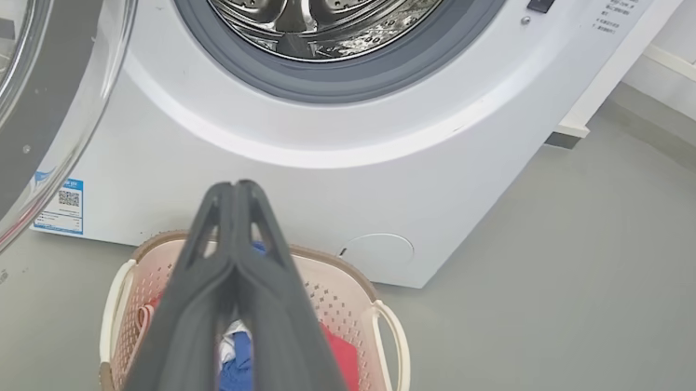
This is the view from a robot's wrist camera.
[request] Please tell me the depth of the surface at (609, 243) as seen from the camera. In inches, please. Just the number.
[reply] 45.3
[request] Which sits further from the lens, the surface at (661, 56) or the surface at (108, 201)?
[reply] surface at (661, 56)
[request] From the surface at (108, 201), how far is the surface at (609, 243)? In inches, please. Just the number.
[reply] 42.1
[request] What's the straight distance from the surface at (661, 56) over to the surface at (380, 138)? In inches, please. Just the number.
[reply] 68.0
[request] how about the surface at (241, 119), is it farther than 26 inches from the camera
[reply] no
[request] Let me know the depth of the surface at (191, 176). In inches, please. Just the number.
[reply] 21.7
